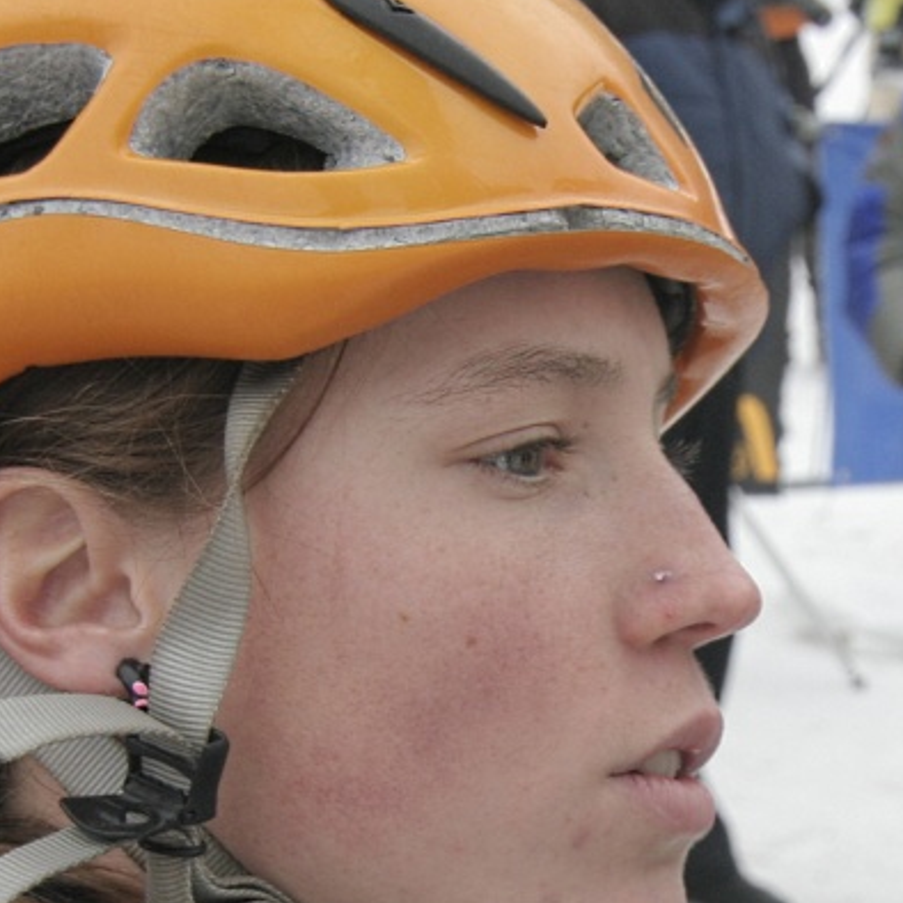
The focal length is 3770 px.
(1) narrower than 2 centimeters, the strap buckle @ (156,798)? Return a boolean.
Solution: False
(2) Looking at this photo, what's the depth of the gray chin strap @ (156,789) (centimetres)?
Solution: 92.8 centimeters
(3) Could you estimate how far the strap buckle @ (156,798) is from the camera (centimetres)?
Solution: 92.8 centimeters
